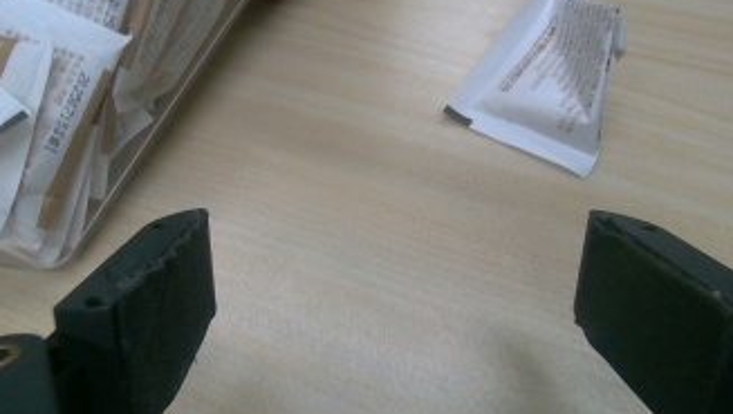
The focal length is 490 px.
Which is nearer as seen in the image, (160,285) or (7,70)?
(160,285)

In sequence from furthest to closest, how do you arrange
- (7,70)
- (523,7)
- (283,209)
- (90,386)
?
(523,7), (283,209), (7,70), (90,386)

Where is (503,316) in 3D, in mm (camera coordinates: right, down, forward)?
(34, 28, 124)

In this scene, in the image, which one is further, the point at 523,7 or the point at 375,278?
the point at 523,7

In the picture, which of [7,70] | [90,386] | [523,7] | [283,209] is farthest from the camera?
[523,7]

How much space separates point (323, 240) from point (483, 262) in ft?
0.14

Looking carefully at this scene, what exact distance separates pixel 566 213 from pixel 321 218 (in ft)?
0.23

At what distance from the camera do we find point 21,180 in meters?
0.11

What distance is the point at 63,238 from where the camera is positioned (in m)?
0.12

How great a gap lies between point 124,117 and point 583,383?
133 millimetres

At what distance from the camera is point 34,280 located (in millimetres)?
126

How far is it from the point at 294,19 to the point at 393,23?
3.8 centimetres

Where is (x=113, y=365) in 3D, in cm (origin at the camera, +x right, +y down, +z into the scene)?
(-3.2, 2.0, 6.1)

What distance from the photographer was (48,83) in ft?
0.36

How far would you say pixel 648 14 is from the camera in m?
0.19

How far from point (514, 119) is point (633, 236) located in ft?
0.27

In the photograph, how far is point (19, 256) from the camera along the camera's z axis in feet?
0.39

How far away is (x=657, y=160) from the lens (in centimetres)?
15.2

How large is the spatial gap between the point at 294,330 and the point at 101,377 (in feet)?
0.20

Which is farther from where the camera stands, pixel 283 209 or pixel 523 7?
pixel 523 7

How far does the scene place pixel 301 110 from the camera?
16.1 centimetres

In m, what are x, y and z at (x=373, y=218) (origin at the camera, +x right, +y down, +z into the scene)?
(0.002, 0.003, 0.139)

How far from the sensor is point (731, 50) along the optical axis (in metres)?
0.18
